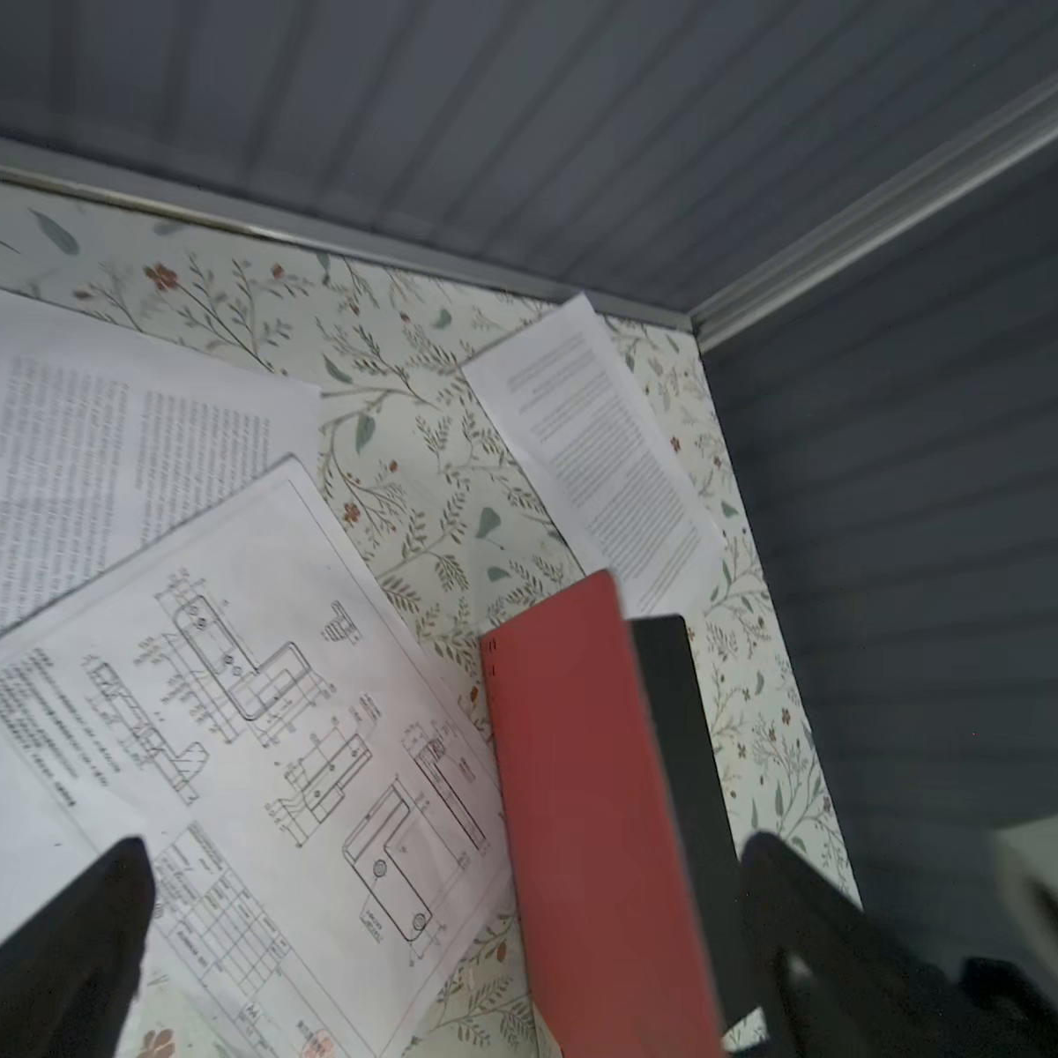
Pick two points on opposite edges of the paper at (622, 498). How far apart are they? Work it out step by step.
True span ≈ 29.5 cm
Opposite edges: (522, 330), (687, 607)
Span in pixels = √((687 - 522)² + (607 - 330)²) = 322 px
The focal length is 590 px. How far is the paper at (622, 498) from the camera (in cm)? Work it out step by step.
Distance = focal length × true span / span in pixels = 590 × 29.5 / 322 = 54.1 cm
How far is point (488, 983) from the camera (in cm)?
36.9
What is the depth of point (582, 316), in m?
0.61
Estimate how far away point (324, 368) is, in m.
0.42
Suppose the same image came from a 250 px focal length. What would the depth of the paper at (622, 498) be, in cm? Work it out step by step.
Distance = focal length × true span / span in pixels = 250 × 29.5 / 322 = 22.9 cm
